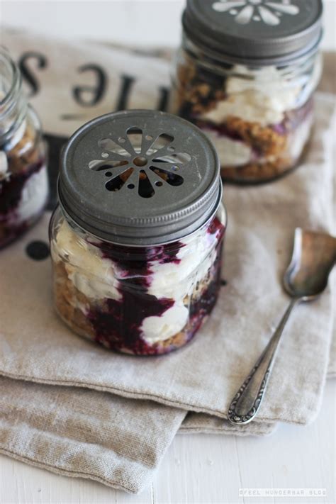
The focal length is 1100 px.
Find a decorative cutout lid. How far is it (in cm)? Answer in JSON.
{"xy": [139, 177], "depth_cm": 48.7}
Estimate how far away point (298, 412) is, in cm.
50.7
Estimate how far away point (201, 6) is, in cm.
56.3
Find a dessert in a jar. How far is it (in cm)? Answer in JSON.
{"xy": [137, 232], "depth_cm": 46.5}
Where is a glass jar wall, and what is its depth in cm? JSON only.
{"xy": [135, 286], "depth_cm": 48.6}
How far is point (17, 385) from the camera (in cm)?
51.2
